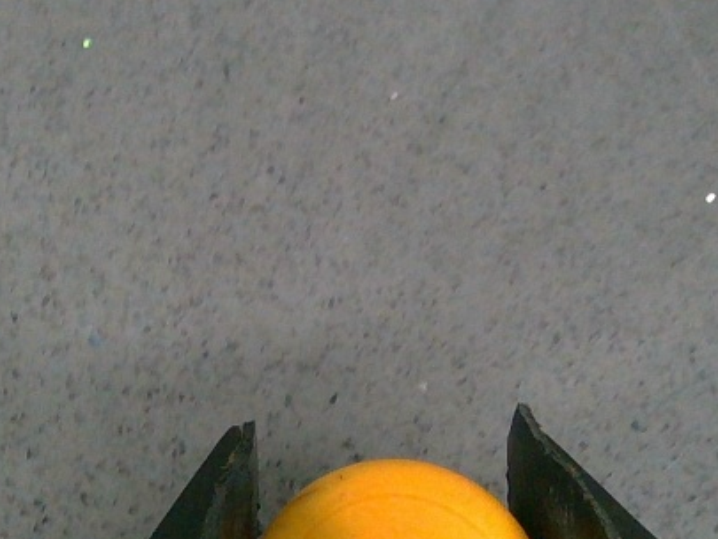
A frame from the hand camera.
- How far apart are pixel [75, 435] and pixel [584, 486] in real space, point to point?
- 137 mm.
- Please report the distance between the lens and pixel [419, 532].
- 82 mm.
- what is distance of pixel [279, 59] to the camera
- 274 mm.
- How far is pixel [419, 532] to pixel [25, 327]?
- 145 mm.
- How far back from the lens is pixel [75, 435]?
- 176 mm.
